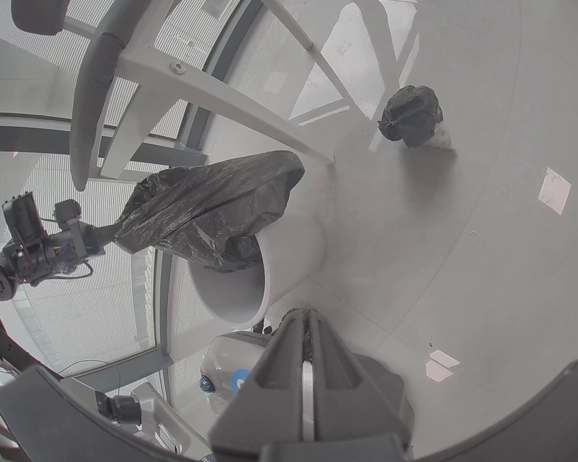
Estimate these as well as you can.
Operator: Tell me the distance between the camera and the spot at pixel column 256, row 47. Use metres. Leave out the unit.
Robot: 0.514
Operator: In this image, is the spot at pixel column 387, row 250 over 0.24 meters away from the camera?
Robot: Yes
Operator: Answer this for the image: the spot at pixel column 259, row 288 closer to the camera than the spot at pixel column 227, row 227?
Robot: No
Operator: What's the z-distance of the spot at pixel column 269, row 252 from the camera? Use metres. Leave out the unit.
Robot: 0.260
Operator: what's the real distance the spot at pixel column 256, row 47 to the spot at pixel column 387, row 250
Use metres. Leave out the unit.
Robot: 0.768
